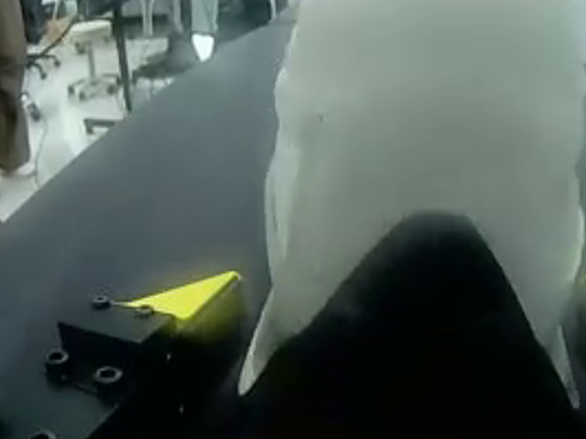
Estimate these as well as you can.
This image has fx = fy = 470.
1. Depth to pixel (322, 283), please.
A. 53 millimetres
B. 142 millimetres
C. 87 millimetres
C
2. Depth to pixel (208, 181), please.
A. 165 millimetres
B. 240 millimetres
B
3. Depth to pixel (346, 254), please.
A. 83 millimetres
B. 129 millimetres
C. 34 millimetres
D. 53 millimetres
A
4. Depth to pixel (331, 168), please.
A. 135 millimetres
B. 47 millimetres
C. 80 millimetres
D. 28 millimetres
C
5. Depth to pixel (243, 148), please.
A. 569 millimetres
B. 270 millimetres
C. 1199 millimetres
B
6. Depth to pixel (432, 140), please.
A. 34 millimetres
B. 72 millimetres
B
